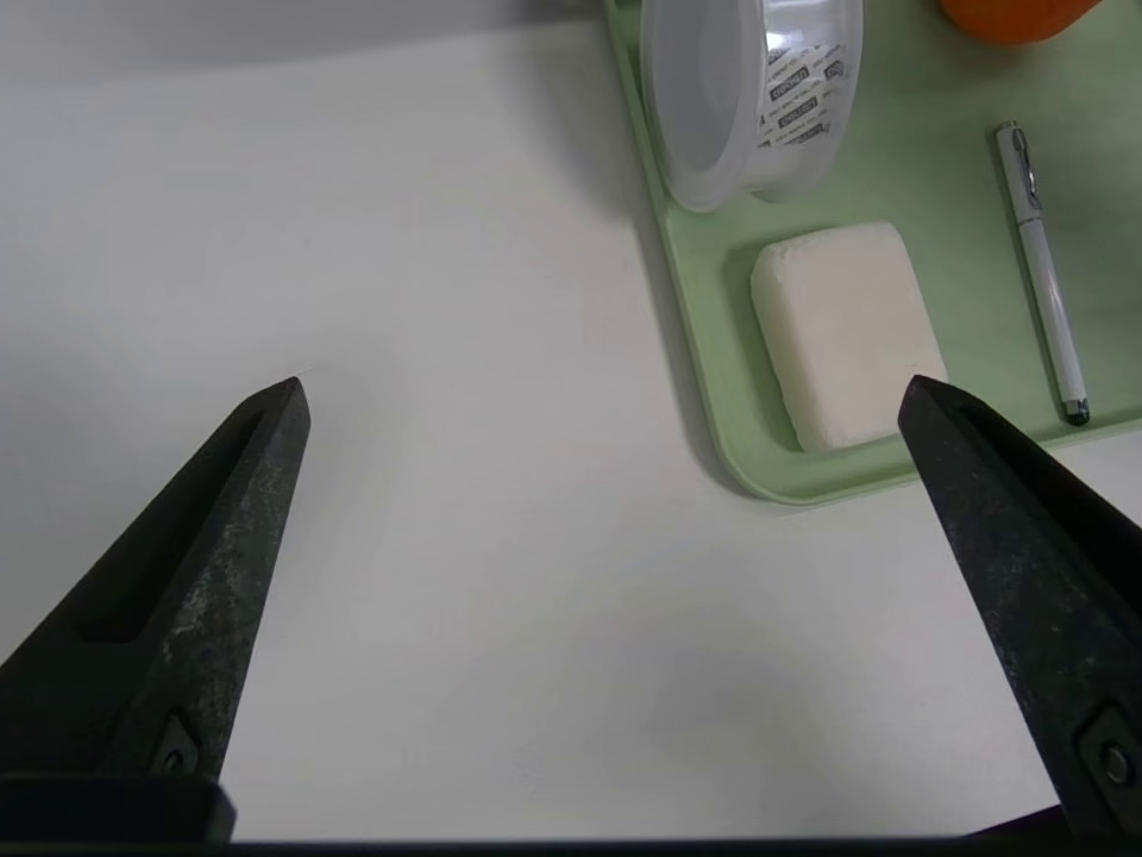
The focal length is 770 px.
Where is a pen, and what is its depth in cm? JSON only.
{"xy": [1011, 135], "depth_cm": 34.2}
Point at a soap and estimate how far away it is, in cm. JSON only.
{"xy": [836, 295], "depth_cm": 29.8}
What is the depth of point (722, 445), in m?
0.304
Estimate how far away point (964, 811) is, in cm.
30.7
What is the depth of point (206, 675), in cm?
8.1
